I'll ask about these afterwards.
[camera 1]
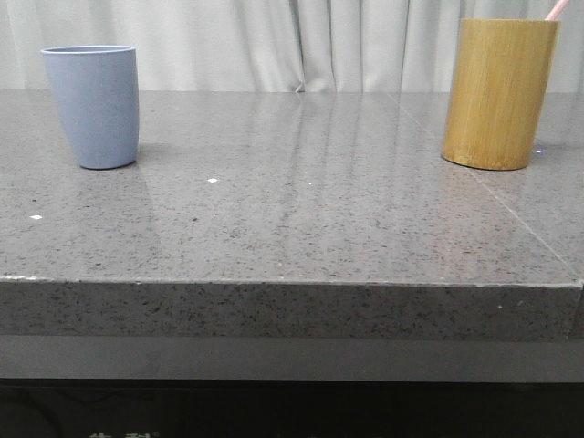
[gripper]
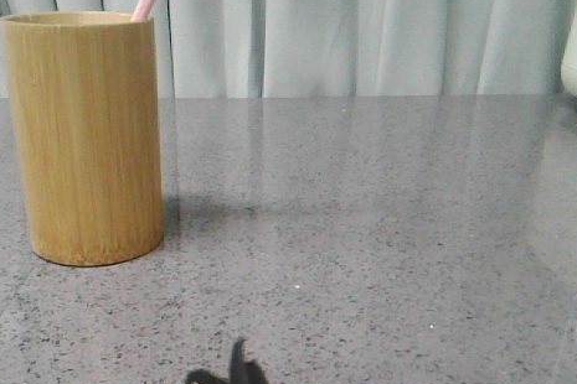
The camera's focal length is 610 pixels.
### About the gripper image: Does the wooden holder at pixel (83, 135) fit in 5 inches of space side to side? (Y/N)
Y

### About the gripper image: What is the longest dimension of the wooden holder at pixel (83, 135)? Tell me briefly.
Around 5.8 inches, longest side.

